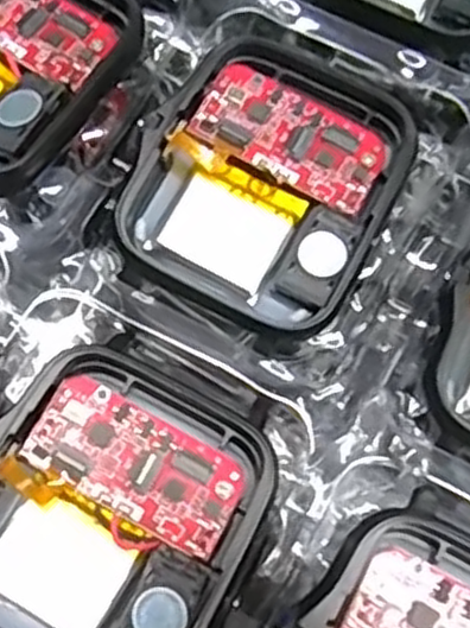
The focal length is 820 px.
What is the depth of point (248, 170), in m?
0.124
